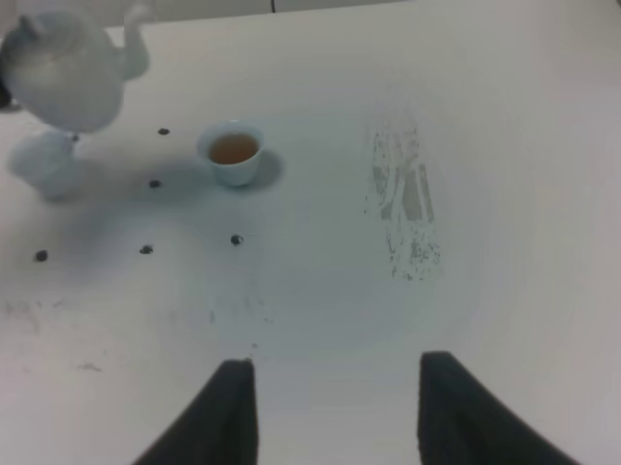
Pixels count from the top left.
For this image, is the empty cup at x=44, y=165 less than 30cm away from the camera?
No.
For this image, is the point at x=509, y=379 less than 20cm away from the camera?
No.
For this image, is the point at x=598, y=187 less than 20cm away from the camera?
No.
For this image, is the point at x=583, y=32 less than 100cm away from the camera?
Yes.
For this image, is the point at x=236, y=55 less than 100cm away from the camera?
Yes.
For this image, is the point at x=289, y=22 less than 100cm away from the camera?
Yes.
